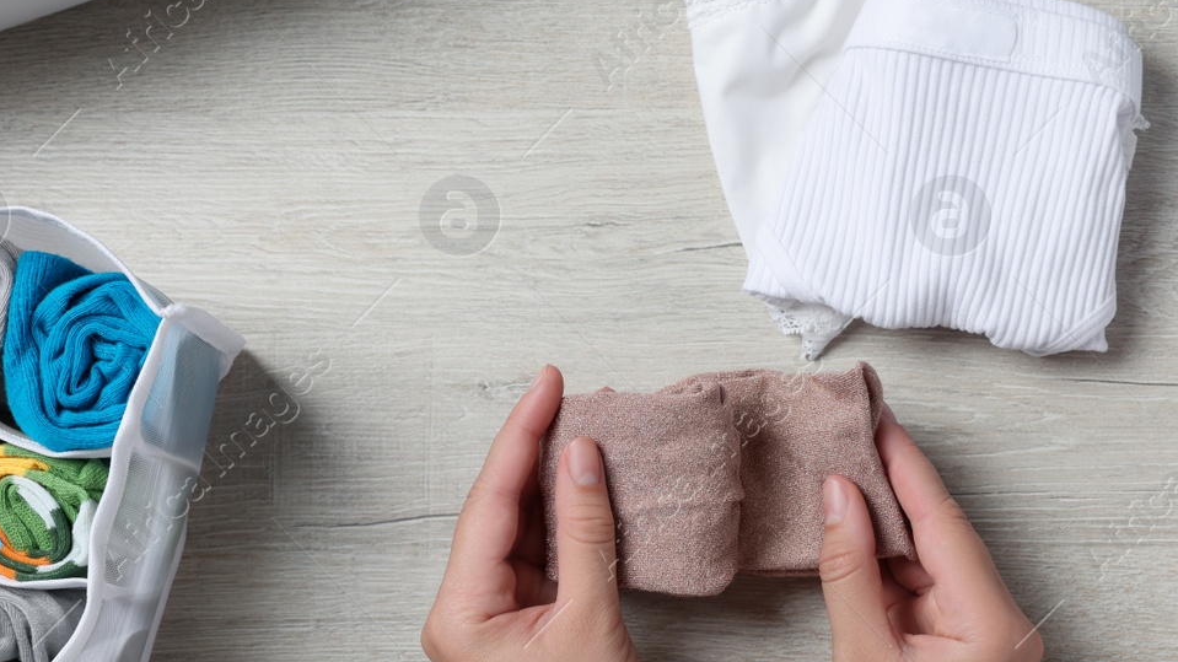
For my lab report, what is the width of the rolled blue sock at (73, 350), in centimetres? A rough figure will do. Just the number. 5
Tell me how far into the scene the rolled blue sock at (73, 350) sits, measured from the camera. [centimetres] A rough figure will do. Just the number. 50
